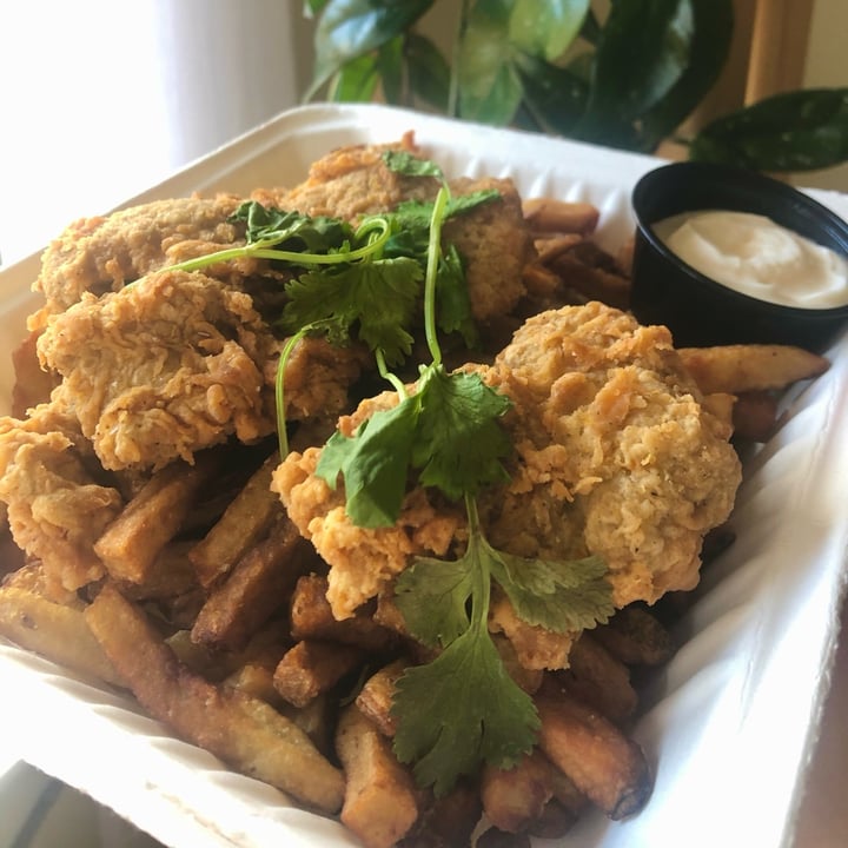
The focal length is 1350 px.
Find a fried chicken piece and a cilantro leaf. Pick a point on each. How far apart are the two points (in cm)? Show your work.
Fried chicken piece: at (563, 469), depth ≈ 30.5 cm
Cilantro leaf: at (462, 713), depth ≈ 29.6 cm
Gap across the image ≈ 5.8 cm
Depth gap = 30.5 − 29.6 = 0.9 cm
Total distance = √(gap across the image² + depth gap²) = √(5.8² + 0.9²) = 5.9 cm
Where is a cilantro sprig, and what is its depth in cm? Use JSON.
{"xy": [457, 591], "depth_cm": 29.2}
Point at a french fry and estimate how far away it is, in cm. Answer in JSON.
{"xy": [212, 709], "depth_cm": 31.0}
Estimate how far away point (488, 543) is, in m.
0.297
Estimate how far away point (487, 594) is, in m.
0.292
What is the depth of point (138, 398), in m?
0.322
